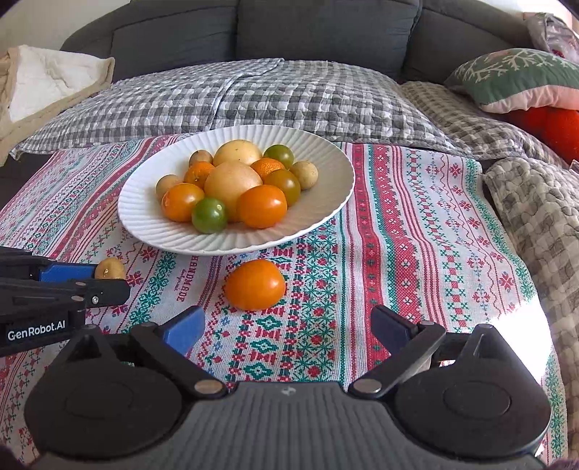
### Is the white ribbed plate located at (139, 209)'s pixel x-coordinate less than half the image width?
yes

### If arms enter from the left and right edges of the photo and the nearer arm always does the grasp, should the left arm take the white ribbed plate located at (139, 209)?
yes

